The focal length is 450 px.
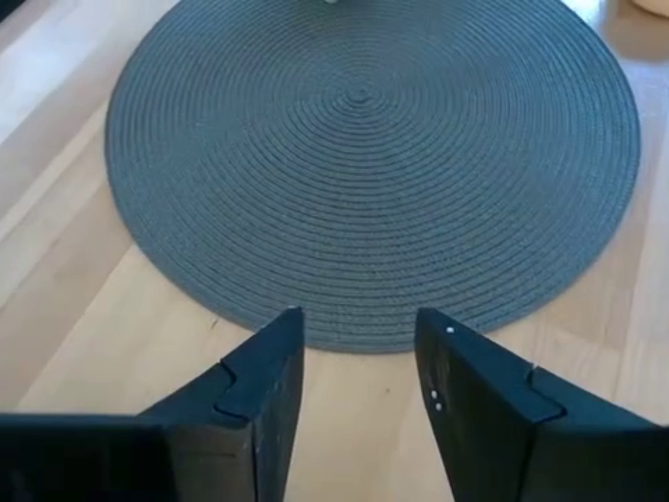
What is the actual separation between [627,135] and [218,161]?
0.930ft

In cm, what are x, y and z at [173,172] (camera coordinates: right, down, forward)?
(-11.1, -5.4, 30.7)

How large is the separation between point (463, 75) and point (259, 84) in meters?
0.15

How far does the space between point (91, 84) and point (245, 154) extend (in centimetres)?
15.2

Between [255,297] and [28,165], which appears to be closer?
[255,297]

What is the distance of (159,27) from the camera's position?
1.232ft

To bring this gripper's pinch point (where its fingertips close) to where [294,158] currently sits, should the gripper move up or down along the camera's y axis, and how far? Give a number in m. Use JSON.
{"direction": "up", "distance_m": 0.084}

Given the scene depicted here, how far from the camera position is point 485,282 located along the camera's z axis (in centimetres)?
27.0

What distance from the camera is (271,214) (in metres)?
0.29

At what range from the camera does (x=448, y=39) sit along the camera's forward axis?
0.36 m

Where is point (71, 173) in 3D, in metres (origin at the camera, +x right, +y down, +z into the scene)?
(-0.192, -0.056, 0.319)

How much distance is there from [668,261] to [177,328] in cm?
29.8

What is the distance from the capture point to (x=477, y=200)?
294mm

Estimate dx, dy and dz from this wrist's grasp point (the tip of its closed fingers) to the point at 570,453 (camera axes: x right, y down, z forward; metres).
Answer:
(0.023, 0.003, -0.056)

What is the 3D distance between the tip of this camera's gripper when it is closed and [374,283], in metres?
0.16

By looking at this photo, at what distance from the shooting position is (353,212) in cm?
28.9

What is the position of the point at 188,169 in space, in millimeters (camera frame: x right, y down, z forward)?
(-101, -56, 308)

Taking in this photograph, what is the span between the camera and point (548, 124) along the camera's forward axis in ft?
1.06

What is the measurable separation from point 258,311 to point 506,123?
0.710 feet

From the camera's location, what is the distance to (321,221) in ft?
0.94

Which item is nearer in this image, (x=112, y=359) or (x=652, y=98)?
(x=112, y=359)

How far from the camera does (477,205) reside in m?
0.29

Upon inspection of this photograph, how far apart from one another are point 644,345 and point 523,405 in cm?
23.9

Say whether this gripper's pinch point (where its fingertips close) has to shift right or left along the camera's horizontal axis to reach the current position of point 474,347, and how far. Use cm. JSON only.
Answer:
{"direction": "right", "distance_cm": 2.1}

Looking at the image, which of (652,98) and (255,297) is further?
(652,98)
